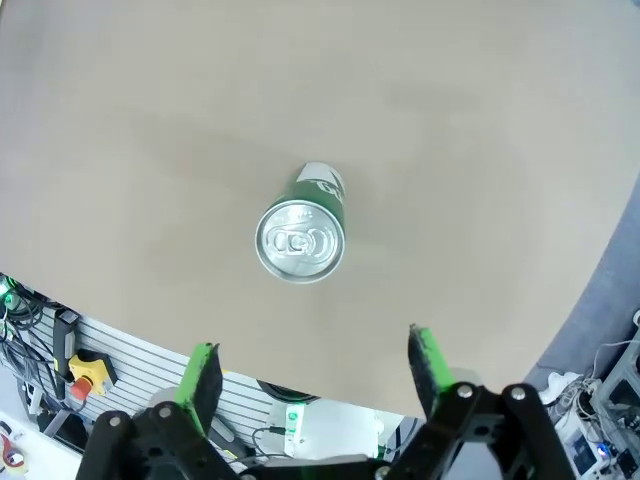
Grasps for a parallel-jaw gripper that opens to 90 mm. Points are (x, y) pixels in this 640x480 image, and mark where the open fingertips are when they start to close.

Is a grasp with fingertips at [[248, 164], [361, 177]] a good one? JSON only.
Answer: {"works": false, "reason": "slips"}

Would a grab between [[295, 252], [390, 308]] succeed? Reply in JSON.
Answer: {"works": false, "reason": "finger_hits_object"}

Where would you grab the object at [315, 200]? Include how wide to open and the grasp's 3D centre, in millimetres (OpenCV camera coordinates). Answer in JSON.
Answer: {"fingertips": [[250, 209], [359, 241]], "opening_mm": 73, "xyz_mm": [-9, -14, 232]}

